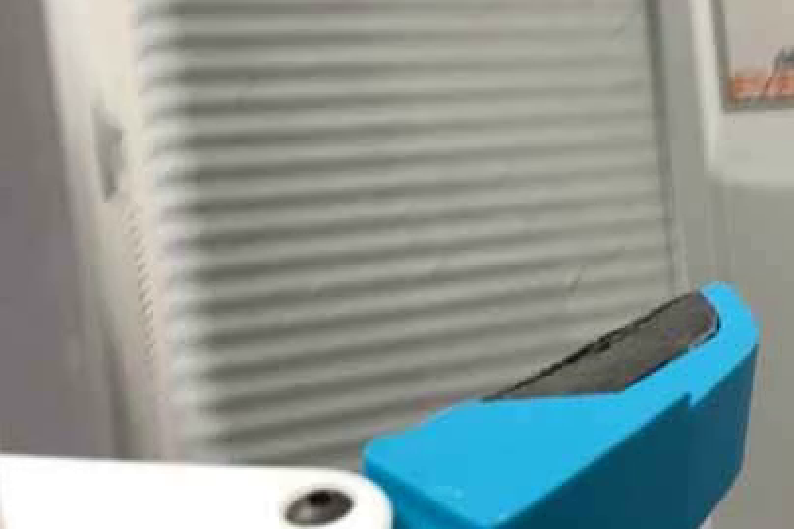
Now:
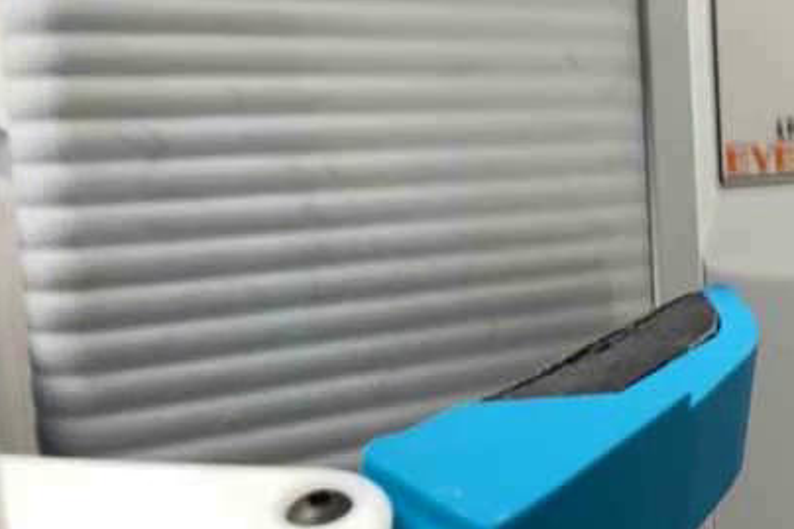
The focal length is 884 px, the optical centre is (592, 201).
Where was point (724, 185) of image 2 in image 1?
[729, 110]
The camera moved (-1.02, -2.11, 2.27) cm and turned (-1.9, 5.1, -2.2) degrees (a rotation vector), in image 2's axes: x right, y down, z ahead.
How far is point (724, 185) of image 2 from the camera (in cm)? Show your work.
Same point in image 1: (729, 110)
Lens distortion: small
With the camera's turn undone = (729, 110) rotated by (1.9, -5.1, 2.2) degrees = (654, 85)
Parallax in y = 85 - 185 = -100 px
Pixels from centre = 85 - 201 = -116 px
Depth = (focal length * move down - pixels from centre * move ahead) / parallax = (884 * (-2.11) - (-116) * 2.27) / (-100) = (-1865.24 - (-263.32)) / (-100) = -1601.92 / (-100) = 16.0 cm
